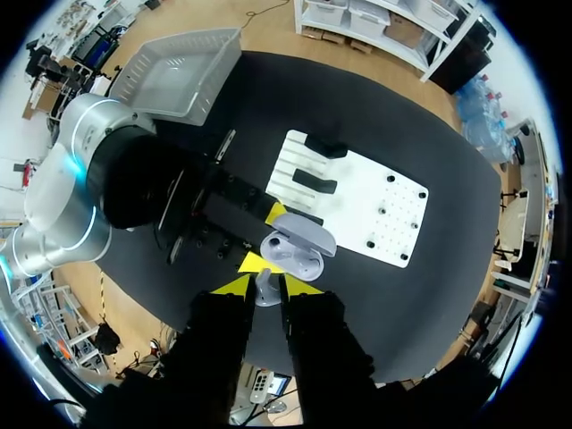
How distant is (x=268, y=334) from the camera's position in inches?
12.29

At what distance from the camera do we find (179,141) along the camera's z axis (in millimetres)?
338

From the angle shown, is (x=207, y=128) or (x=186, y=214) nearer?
(x=186, y=214)

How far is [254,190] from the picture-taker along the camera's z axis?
14.3 cm

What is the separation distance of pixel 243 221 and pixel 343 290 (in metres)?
0.22

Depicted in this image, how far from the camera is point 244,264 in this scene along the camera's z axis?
5.61 inches

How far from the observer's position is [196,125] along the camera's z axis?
33.3 cm

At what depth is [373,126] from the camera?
0.30 m

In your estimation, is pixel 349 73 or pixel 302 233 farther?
pixel 349 73

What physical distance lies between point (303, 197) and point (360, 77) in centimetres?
29.6

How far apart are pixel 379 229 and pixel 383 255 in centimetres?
4.8

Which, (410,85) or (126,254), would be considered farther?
(410,85)

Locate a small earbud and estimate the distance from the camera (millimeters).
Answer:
(265, 288), 102 millimeters

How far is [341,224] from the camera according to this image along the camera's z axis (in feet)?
0.97

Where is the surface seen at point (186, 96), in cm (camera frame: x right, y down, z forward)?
(-20.3, -25.9, 34.4)

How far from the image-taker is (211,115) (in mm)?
330

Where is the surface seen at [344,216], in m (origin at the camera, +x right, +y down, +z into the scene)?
(0.115, 0.013, 0.297)

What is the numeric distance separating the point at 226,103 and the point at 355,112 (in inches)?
9.89
